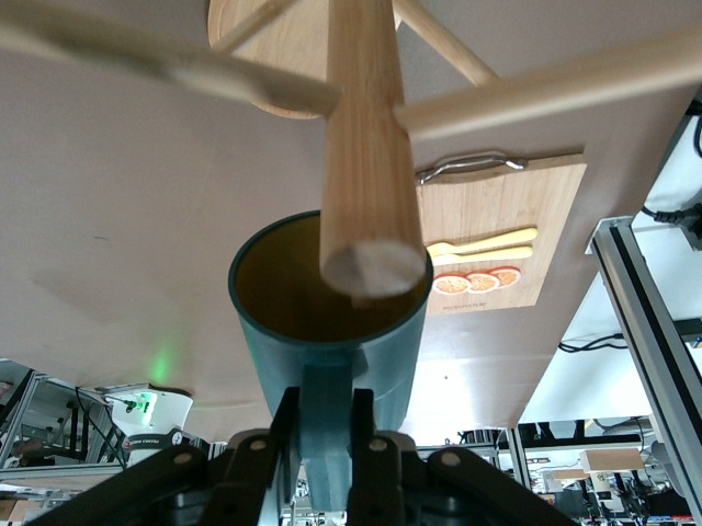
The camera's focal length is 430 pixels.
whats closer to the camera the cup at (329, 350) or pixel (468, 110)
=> pixel (468, 110)
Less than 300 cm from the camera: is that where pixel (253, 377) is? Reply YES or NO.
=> YES.
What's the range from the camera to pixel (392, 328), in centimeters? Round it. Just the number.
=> 15
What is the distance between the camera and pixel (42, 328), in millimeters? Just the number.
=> 783
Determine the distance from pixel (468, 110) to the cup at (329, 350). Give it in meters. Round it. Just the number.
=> 0.09
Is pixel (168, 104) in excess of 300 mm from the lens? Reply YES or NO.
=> YES.
